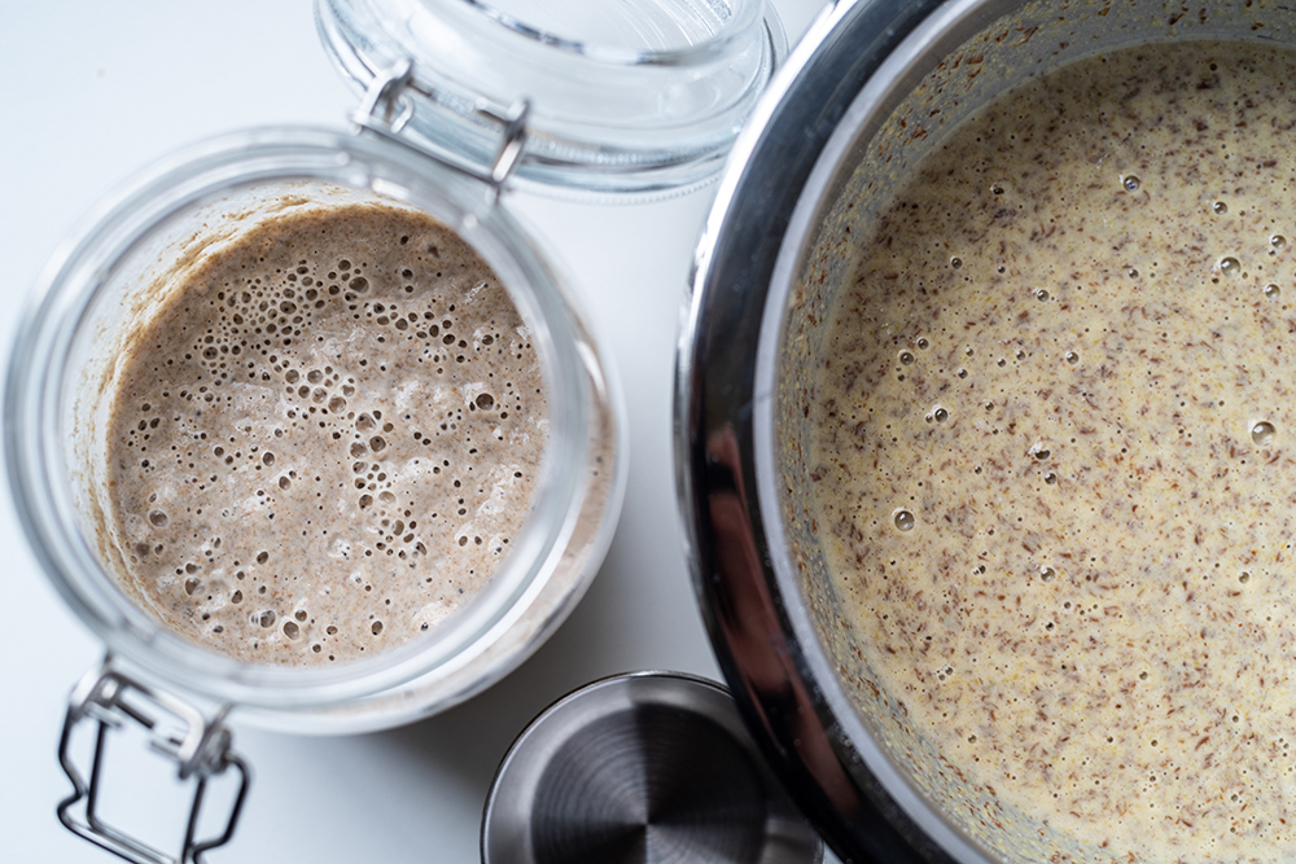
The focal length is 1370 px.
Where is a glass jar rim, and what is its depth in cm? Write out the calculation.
Pixel: (130, 231)
Edges: (114, 650), (441, 169)
Apparent size = sqrt((441 - 114)^2 + (650 - 169)^2) = 582 px
True size: about 10.0 cm
Distance from the camera = focal length * true size / apparent size = 1370 * 10.0 / 582 = 23.5 cm
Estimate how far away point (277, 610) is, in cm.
26.4
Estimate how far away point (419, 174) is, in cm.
23.4
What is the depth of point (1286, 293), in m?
0.29
